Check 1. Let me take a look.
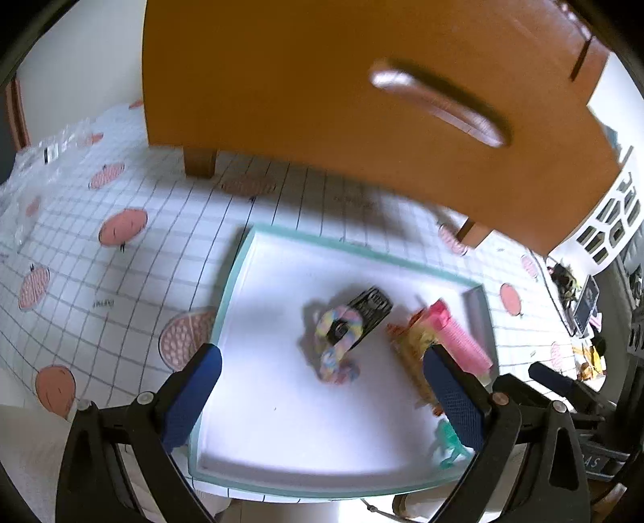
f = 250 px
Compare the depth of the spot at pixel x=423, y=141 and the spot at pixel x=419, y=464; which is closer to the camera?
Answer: The spot at pixel x=423, y=141
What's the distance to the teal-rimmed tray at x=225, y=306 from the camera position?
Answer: 0.196 meters
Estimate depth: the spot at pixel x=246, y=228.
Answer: 0.270 meters
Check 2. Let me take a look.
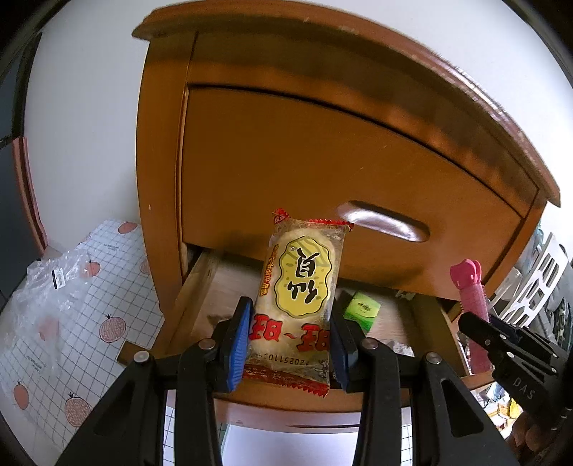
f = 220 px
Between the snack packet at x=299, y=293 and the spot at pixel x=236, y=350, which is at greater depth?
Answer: The snack packet at x=299, y=293
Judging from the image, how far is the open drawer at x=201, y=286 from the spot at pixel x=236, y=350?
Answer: 0.183 meters
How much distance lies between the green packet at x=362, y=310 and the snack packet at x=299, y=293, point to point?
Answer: 0.225 meters
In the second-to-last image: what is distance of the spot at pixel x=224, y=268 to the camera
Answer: 0.236 meters
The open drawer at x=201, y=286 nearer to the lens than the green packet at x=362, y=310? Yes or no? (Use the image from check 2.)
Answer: Yes
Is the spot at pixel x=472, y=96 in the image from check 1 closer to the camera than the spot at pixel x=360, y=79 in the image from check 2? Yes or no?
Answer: Yes
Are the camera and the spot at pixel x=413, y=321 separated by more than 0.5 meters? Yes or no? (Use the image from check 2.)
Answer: No
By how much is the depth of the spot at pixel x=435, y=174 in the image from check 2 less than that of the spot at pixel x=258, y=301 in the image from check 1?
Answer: 0.078 meters
